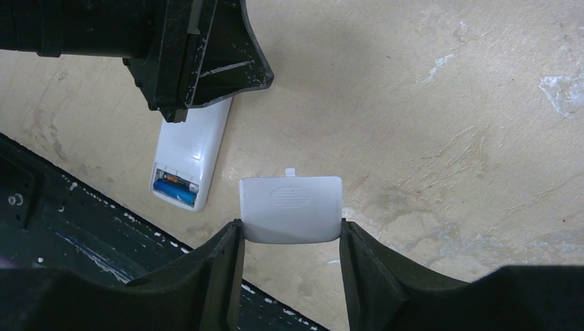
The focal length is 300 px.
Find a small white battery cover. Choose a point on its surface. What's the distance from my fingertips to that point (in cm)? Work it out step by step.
Where the fingertips would meet: at (293, 223), depth ≈ 14.8 cm
Small white battery cover: at (290, 203), depth ≈ 14.0 cm
Ahead = object depth − fingertip depth = 14.0 − 14.8 = -0.8 cm
Right of the fingertips ≈ -0.1 cm
Down from the fingertips ≈ -1.0 cm
Distance = √(ahead² + right² + down²) = √((-0.8)² + (-0.1)² + (-1.0)²) = 1.3 cm
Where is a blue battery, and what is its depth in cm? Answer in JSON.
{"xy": [175, 191], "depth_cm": 26.9}
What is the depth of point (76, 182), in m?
0.31
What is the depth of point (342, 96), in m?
0.23
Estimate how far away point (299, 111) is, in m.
0.24
